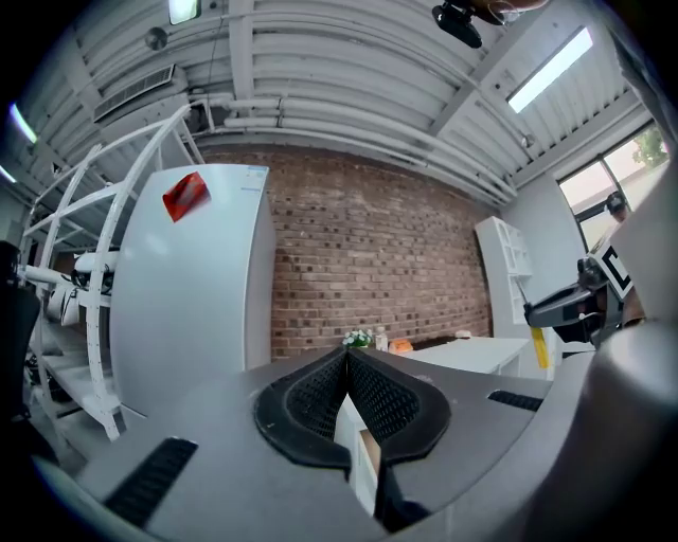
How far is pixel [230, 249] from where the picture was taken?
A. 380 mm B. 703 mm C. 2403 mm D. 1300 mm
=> A
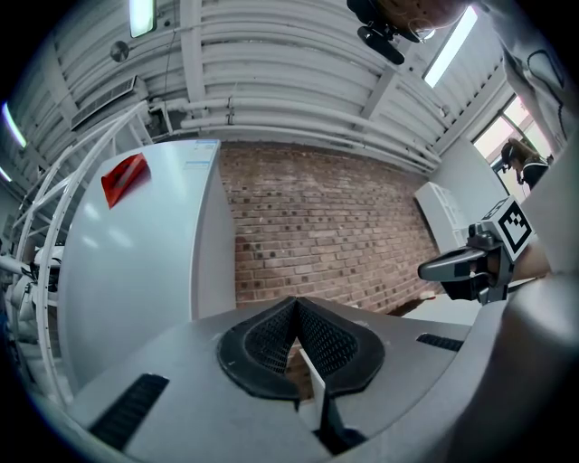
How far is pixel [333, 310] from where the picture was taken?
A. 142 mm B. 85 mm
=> B
